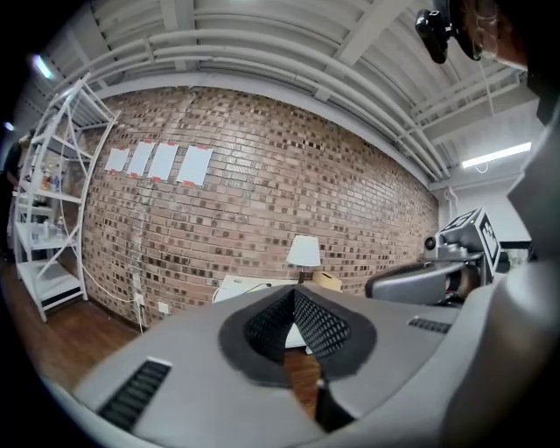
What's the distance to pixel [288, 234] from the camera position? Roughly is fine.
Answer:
99 cm
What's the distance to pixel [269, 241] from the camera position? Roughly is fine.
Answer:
95 cm
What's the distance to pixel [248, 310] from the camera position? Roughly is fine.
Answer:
6 cm
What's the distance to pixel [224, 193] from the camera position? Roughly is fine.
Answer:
87 cm
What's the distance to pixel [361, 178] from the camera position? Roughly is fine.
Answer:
126 cm
